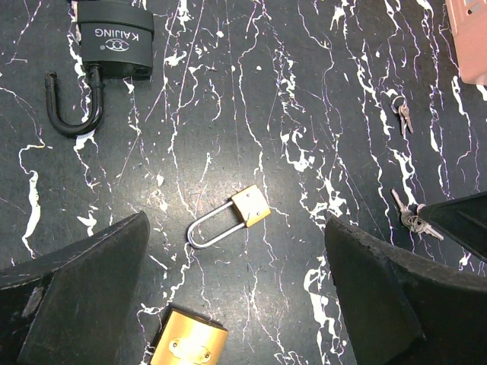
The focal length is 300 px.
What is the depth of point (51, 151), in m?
0.225
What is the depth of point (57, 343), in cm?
7.7
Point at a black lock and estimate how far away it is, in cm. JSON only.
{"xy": [116, 30], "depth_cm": 22.8}
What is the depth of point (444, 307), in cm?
6.2
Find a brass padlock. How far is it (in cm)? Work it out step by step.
Position in the image: (251, 205)
Edge pixels: (188, 241), (265, 197)
Size in pixels = √((265 − 188)² + (241 − 197)²) = 89 px
True size ≈ 7.4 cm
Distance from the camera = focal length × true size ÷ size in pixels = 300 × 7.4 ÷ 89 = 24.9 cm
